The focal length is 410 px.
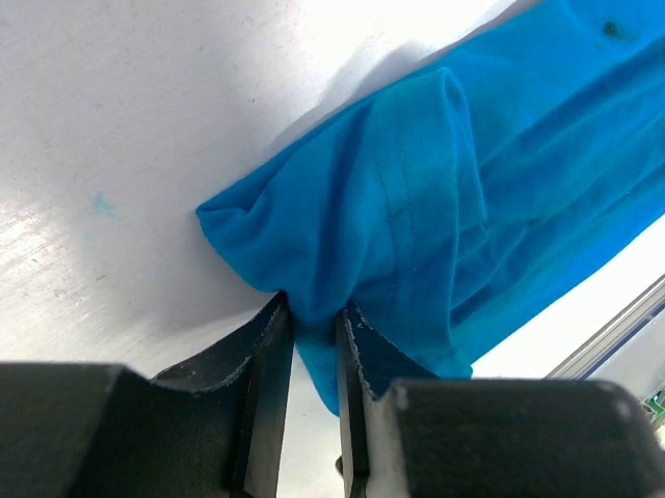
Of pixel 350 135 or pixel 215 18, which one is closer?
pixel 215 18

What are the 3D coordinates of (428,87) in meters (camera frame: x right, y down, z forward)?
(0.029, -0.049, 0.120)

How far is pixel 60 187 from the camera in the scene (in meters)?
0.096

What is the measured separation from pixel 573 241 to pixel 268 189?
0.188m

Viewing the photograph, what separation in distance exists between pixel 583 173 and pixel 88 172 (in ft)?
0.626

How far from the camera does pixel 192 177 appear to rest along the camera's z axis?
0.364 ft

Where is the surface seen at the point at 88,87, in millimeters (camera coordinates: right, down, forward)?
(-53, -36, 89)

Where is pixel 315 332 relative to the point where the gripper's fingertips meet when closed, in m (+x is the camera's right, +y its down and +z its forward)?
(0.001, 0.010, -0.009)

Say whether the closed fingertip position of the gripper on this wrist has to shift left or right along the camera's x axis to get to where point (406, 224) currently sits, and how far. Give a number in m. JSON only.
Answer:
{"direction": "right", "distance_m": 0.031}

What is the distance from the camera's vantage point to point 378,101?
0.120m

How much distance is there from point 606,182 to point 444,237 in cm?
11.9

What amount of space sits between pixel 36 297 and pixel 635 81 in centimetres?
21.8

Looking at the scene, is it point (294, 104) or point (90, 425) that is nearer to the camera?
point (90, 425)

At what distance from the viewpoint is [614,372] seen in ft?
1.665

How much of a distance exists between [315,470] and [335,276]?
0.542ft

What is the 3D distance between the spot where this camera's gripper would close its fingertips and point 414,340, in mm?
47

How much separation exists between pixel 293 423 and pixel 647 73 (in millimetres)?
216

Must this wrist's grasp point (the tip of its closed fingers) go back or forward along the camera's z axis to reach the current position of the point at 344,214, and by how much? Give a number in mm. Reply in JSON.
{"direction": "back", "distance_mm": 24}

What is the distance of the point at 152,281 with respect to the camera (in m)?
0.121

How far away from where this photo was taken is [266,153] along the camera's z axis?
118 mm

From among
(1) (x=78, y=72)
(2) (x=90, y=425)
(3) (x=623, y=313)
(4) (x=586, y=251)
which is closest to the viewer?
(2) (x=90, y=425)

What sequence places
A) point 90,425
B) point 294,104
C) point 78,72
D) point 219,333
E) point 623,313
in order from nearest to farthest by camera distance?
point 90,425
point 78,72
point 294,104
point 219,333
point 623,313

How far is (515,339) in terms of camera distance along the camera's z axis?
28.8 centimetres

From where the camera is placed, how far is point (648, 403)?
2.564 feet

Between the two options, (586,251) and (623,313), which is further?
(623,313)

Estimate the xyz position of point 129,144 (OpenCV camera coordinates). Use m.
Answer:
(-0.049, -0.026, 0.099)

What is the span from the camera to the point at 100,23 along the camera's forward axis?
3.30 inches
